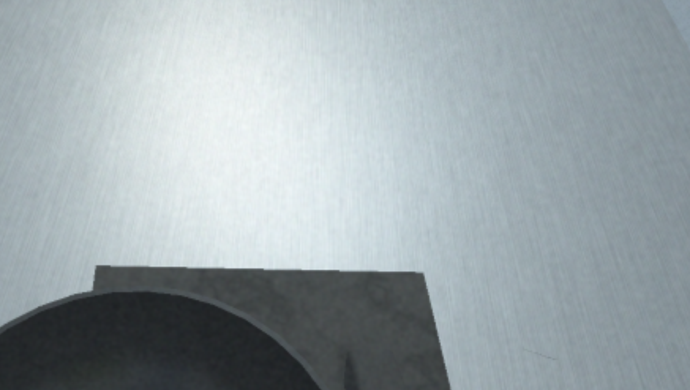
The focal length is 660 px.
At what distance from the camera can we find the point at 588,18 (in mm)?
649

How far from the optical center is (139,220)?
41.4cm

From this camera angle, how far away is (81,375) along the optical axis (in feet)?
1.04

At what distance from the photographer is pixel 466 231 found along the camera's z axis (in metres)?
0.46

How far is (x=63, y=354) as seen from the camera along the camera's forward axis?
1.019 feet
